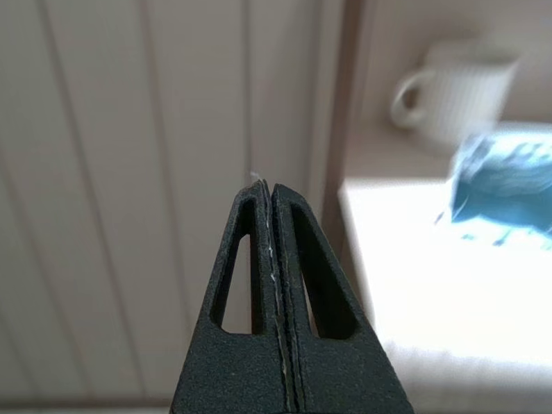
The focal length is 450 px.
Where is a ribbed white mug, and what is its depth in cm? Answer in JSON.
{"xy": [462, 80], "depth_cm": 46.9}
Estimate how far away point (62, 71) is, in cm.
55.7
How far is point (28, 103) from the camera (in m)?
0.586
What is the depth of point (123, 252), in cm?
75.6
